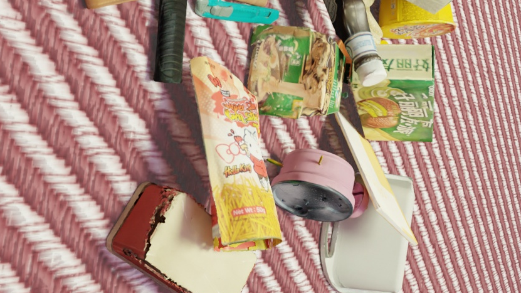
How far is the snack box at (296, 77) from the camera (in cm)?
77.4
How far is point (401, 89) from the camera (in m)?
0.847
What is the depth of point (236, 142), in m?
0.610
